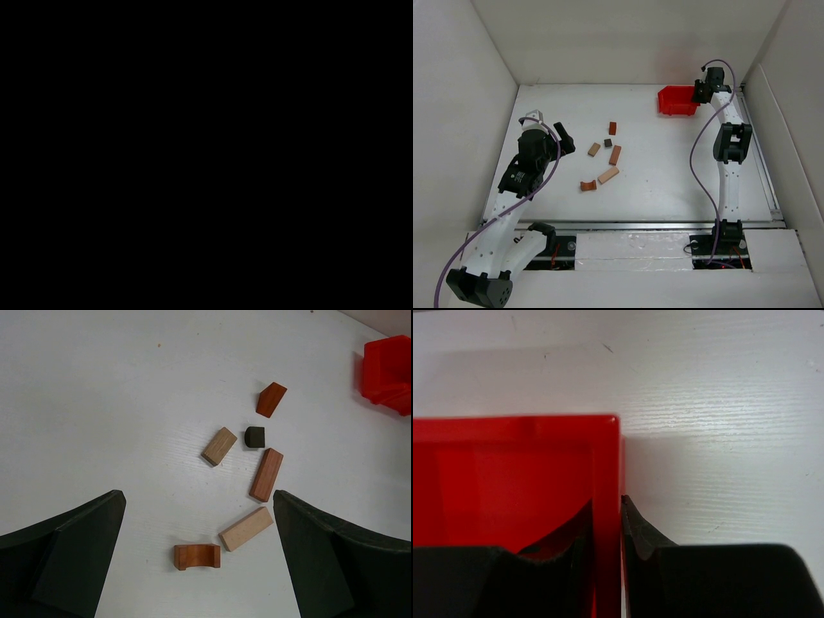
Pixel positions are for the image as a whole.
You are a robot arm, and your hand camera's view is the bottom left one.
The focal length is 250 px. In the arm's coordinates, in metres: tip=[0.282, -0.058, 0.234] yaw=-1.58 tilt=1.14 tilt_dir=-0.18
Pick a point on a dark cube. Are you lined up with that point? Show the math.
Dark cube: at (254, 436)
Spot straight below the gripper: (151, 511)
Gap right in the image ≈ 0.161 m
Gap up in the image ≈ 0.122 m
Image right, in the arm's axes = (cos(yaw), sin(yaw)) = (cos(-1.58), sin(-1.58)) = (-0.009, -1.000)
Image up, in the arm's axes = (-sin(yaw), cos(yaw)) = (1.000, -0.009)
Move = gap right × image right + gap up × image up = 0.161 × (-0.009, -1.000) + 0.122 × (1.000, -0.009) = (0.121, -0.162) m
Target = tip + move = (0.282, -0.058) + (0.121, -0.162) = (0.403, -0.220) m
Length of the move = √(0.121² + (-0.162)²) = 0.202 m
Lined up (within 0.02 m)? 0.202 ≥ 0.02, so no
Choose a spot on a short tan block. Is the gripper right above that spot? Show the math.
Short tan block: at (219, 446)
Spot straight below the gripper: (151, 511)
Gap right in the image ≈ 0.100 m
Gap up in the image ≈ 0.101 m
Image right, in the arm's axes = (cos(yaw), sin(yaw)) = (cos(-1.58), sin(-1.58)) = (-0.009, -1.000)
Image up, in the arm's axes = (-sin(yaw), cos(yaw)) = (1.000, -0.009)
Move = gap right × image right + gap up × image up = 0.100 × (-0.009, -1.000) + 0.101 × (1.000, -0.009) = (0.100, -0.101) m
Target = tip + move = (0.282, -0.058) + (0.100, -0.101) = (0.382, -0.159) m
Length of the move = √(0.100² + (-0.101)²) = 0.142 m
Lined up (within 0.02 m)? 0.142 ≥ 0.02, so no
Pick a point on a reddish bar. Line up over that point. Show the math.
Reddish bar: at (266, 474)
Spot straight below the gripper: (151, 511)
Gap right in the image ≈ 0.183 m
Gap up in the image ≈ 0.061 m
Image right, in the arm's axes = (cos(yaw), sin(yaw)) = (cos(-1.58), sin(-1.58)) = (-0.009, -1.000)
Image up, in the arm's axes = (-sin(yaw), cos(yaw)) = (1.000, -0.009)
Move = gap right × image right + gap up × image up = 0.183 × (-0.009, -1.000) + 0.061 × (1.000, -0.009) = (0.059, -0.184) m
Target = tip + move = (0.282, -0.058) + (0.059, -0.184) = (0.341, -0.242) m
Length of the move = √(0.059² + (-0.184)²) = 0.193 m
Lined up before moving (within 0.02 m)? 0.193 ≥ 0.02, so no
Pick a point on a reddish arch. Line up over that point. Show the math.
Reddish arch: at (197, 556)
Spot straight below the gripper: (151, 511)
Gap right in the image ≈ 0.064 m
Gap up in the image ≈ -0.063 m
Image right, in the arm's axes = (cos(yaw), sin(yaw)) = (cos(-1.58), sin(-1.58)) = (-0.009, -1.000)
Image up, in the arm's axes = (-sin(yaw), cos(yaw)) = (1.000, -0.009)
Move = gap right × image right + gap up × image up = 0.064 × (-0.009, -1.000) + (-0.063) × (1.000, -0.009) = (-0.064, -0.063) m
Target = tip + move = (0.282, -0.058) + (-0.064, -0.063) = (0.218, -0.121) m
Length of the move = √((-0.064)² + (-0.063)²) = 0.090 m
Lined up before moving (within 0.02 m)? 0.090 ≥ 0.02, so no
